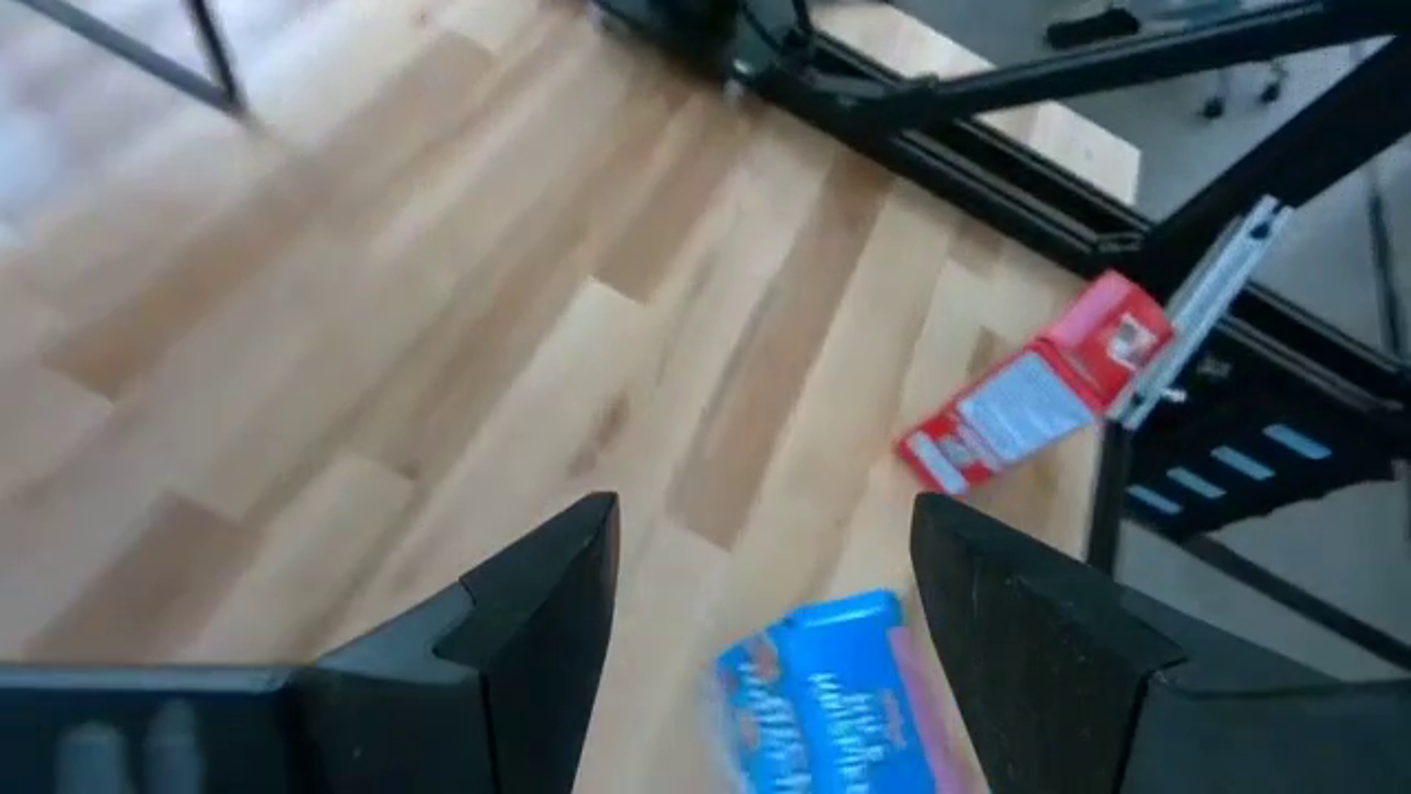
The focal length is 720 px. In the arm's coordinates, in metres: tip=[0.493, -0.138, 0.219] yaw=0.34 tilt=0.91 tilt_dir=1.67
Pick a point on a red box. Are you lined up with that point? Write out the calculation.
Red box: at (1046, 393)
Going straight down, the gripper lands at: (584, 711)
Error right in the picture ≈ 0.171 m
Error up in the picture ≈ 0.117 m
Picture right, in the arm's axes = (cos(yaw), sin(yaw)) = (cos(0.34), sin(0.34)) = (0.943, 0.333)
Picture up, in the arm's axes = (-sin(yaw), cos(yaw)) = (-0.333, 0.943)
Move = error right × picture right + error up × picture up = 0.171 × (0.943, 0.333) + 0.117 × (-0.333, 0.943) = (0.122, 0.167) m
Target = tip + move = (0.493, -0.138) + (0.122, 0.167) = (0.615, 0.029) m
Length of the move = √(0.122² + 0.167²) = 0.207 m
Lined up (within 0.02 m)? 0.207 ≥ 0.02, so no
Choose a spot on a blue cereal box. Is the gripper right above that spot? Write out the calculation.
Blue cereal box: at (830, 728)
Going straight down, the gripper lands at: (584, 711)
Error right in the picture ≈ 0.053 m
Error up in the picture ≈ -0.017 m
Picture right, in the arm's axes = (cos(yaw), sin(yaw)) = (cos(0.34), sin(0.34)) = (0.943, 0.333)
Picture up, in the arm's axes = (-sin(yaw), cos(yaw)) = (-0.333, 0.943)
Move = error right × picture right + error up × picture up = 0.053 × (0.943, 0.333) + (-0.017) × (-0.333, 0.943) = (0.056, 0.002) m
Target = tip + move = (0.493, -0.138) + (0.056, 0.002) = (0.549, -0.136) m
Length of the move = √(0.056² + 0.002²) = 0.056 m
Lined up (within 0.02 m)? 0.056 ≥ 0.02, so no
